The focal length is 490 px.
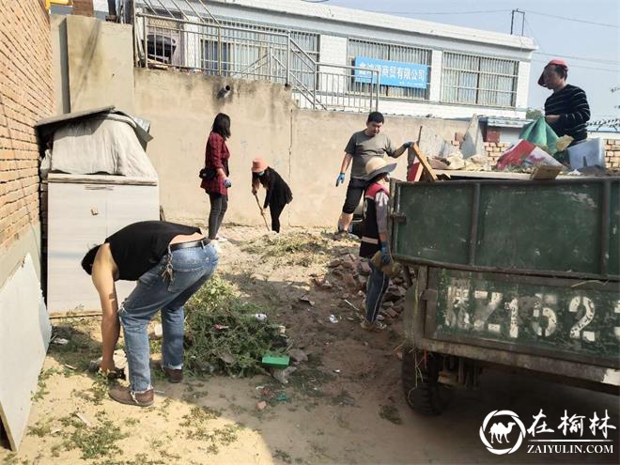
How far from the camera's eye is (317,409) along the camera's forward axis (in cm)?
362

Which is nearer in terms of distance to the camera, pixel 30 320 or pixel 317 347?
pixel 30 320

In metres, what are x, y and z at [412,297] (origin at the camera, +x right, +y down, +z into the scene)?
(0.66, 0.42, 3.15)

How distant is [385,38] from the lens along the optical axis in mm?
17312

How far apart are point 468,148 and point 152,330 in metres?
3.66

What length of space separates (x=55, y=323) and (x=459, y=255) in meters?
3.75

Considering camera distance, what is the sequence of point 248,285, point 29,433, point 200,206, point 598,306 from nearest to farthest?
point 598,306 → point 29,433 → point 248,285 → point 200,206

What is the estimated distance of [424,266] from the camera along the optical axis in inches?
120

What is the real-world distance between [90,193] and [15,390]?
237 cm

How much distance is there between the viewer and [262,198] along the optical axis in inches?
364

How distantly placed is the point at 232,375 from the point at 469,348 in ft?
6.39

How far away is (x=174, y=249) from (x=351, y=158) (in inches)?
176

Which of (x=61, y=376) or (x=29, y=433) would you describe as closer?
(x=29, y=433)

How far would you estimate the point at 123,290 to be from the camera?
196 inches

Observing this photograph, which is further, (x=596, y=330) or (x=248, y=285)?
(x=248, y=285)

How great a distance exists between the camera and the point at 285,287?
5.70 m

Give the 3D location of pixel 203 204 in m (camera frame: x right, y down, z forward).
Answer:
(-1.91, -0.50, 8.79)

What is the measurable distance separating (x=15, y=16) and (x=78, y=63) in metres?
3.20

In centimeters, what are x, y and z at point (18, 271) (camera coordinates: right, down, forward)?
(-209, 28, 353)

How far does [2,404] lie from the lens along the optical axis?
8.48ft

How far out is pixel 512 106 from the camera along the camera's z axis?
19.8 m

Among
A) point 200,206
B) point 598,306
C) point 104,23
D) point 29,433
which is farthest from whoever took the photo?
point 200,206

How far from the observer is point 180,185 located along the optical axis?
8.62 m
